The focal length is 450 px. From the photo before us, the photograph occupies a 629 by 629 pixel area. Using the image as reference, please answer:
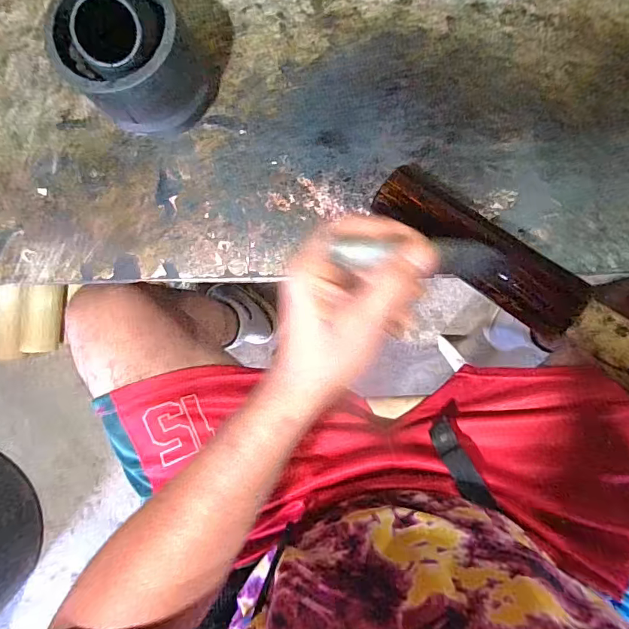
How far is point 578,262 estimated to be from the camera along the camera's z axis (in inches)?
15.84

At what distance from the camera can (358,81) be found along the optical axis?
0.40 m

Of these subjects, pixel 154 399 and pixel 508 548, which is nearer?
pixel 508 548

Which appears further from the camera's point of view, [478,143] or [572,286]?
[478,143]

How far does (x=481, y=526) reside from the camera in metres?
0.38

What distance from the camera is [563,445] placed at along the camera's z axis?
1.451 ft

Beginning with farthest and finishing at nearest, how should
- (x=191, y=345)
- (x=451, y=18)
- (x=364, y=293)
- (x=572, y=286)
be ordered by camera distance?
(x=191, y=345), (x=451, y=18), (x=572, y=286), (x=364, y=293)

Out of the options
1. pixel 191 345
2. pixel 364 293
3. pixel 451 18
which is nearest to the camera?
pixel 364 293

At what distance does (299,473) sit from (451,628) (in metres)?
0.20

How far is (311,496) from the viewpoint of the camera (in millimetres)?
441

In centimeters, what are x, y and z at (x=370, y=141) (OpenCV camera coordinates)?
(5.3, -16.5, 40.6)

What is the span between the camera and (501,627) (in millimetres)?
280

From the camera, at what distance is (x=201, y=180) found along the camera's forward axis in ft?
1.35

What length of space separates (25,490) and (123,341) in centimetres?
72.5

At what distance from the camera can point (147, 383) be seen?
45.0 centimetres

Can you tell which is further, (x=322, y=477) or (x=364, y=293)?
(x=322, y=477)

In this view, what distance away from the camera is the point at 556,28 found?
391mm

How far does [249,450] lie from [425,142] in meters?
0.31

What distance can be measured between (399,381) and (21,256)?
2.390ft

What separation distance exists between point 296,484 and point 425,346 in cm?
57.4

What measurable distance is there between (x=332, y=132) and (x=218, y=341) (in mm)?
276

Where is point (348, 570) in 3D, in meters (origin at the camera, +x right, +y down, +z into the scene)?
(0.024, 0.179, 0.340)

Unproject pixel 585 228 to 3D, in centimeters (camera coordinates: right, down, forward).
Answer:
(24.4, -8.0, 40.1)
